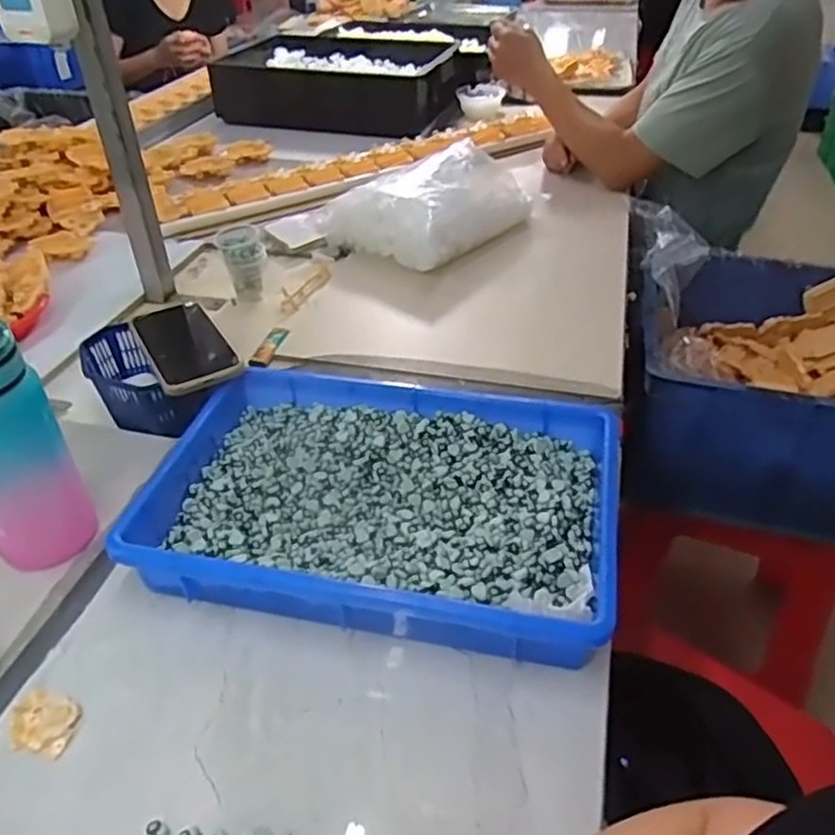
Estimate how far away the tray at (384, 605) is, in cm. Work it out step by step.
Endpoints: (107, 536), (616, 621)
Physical size ≈ 43.6 cm
Size in pixels = √((616 − 107)² + (621 − 536)²) = 516 px
Focal length ≈ 710 px
Depth = focal length × physical size ÷ size in pixels = 710 × 43.6 ÷ 516 = 60.0 cm
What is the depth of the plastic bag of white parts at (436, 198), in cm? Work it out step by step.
Endpoints: (332, 246), (500, 163)
Physical size ≈ 28.6 cm
Size in pixels = √((500 − 332)² + (246 − 163)²) = 187 px
Depth = focal length × physical size ÷ size in pixels = 710 × 28.6 ÷ 187 = 108.6 cm
